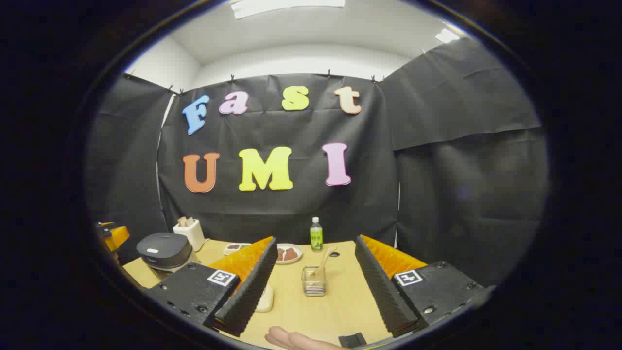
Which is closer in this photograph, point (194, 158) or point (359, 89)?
point (194, 158)

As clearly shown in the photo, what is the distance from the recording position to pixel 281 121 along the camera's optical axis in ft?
3.320

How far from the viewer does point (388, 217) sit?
0.990 m

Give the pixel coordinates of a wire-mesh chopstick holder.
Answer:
(314, 282)

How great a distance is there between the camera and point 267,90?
1.008 m

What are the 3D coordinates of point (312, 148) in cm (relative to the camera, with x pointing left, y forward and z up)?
(0.3, 101.4, 22.2)

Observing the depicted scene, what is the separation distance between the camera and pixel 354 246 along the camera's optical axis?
0.764 metres

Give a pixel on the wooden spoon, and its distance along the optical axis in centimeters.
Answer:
(323, 260), 46.2 centimeters

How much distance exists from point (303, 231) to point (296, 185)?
34.2 centimetres

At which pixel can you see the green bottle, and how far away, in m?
(316, 235), 0.729 m

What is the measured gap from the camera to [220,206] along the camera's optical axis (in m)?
0.899

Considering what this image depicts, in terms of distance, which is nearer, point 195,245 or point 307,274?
point 307,274

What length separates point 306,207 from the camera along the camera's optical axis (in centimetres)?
97.1

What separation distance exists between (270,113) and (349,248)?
1107 millimetres

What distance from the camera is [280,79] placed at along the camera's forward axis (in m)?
1.030

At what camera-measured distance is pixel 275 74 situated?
3.364 ft

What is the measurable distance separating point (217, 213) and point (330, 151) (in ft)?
2.941

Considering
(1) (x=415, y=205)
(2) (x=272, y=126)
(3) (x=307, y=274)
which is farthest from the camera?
(2) (x=272, y=126)

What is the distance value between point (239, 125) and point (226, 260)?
3.649 ft

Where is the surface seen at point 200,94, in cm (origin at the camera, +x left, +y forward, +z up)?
(94.5, 86.6, 80.4)
